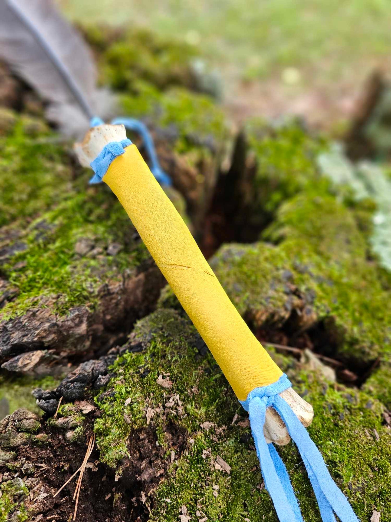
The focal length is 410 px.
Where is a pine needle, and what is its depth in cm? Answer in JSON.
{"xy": [81, 473], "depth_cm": 17.6}
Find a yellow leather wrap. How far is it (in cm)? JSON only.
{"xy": [191, 274], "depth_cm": 19.5}
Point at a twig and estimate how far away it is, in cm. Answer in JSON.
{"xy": [301, 351], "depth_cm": 22.9}
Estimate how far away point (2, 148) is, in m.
0.274
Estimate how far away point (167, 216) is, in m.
0.199
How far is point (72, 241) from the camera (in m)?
0.236
